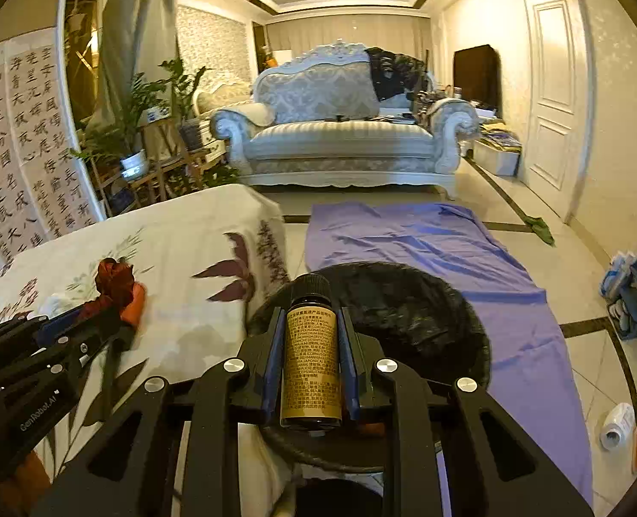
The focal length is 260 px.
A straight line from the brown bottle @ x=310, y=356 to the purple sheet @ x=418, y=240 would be 132 cm long.
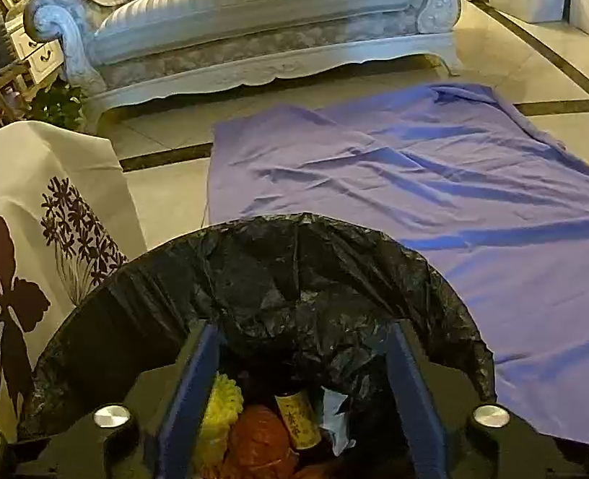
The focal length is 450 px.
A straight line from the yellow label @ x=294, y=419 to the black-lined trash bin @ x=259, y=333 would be 8 cm long.
